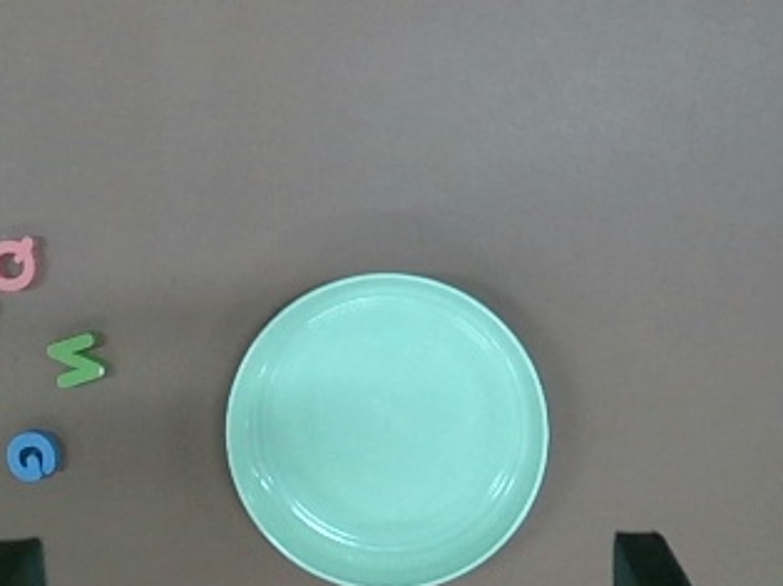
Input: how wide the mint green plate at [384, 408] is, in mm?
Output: 200 mm
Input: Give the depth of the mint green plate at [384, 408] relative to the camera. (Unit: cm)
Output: 61.2 cm
